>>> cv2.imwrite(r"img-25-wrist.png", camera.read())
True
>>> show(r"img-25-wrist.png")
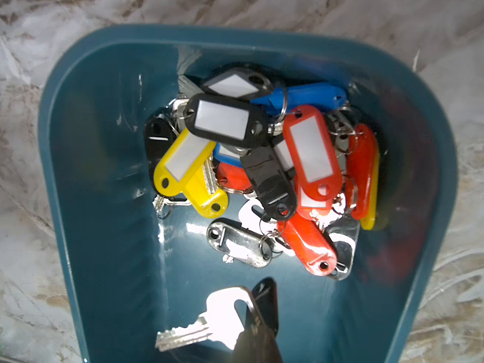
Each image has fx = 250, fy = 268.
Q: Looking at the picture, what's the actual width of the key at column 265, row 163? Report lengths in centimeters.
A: 2.1 centimetres
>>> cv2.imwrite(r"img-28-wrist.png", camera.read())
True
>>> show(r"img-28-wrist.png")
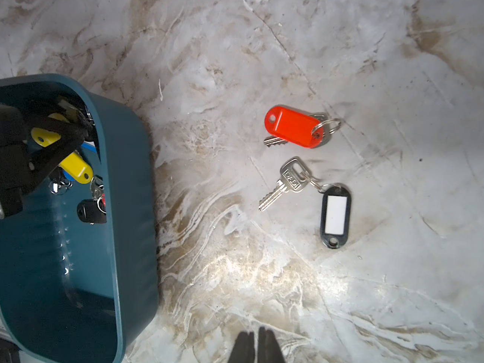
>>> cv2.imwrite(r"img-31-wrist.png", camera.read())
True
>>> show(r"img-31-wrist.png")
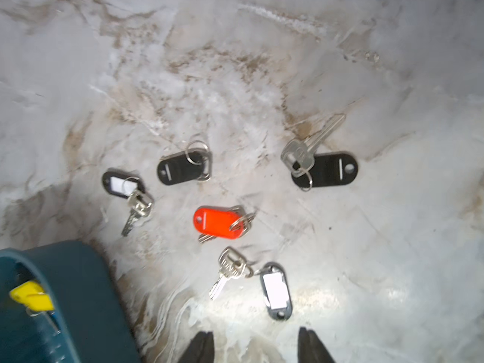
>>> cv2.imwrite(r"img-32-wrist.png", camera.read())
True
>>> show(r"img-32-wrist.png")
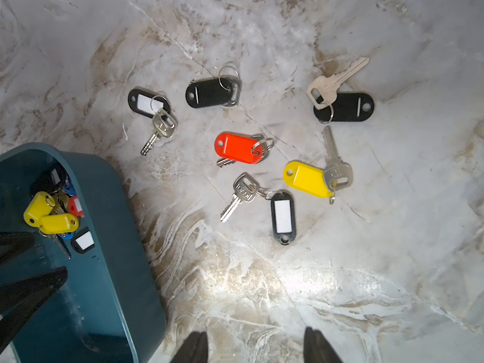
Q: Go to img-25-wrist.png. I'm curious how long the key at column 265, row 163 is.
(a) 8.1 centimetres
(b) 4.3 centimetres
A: b
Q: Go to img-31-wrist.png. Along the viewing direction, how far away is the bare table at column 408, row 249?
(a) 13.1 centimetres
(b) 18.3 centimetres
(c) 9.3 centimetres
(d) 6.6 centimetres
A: b
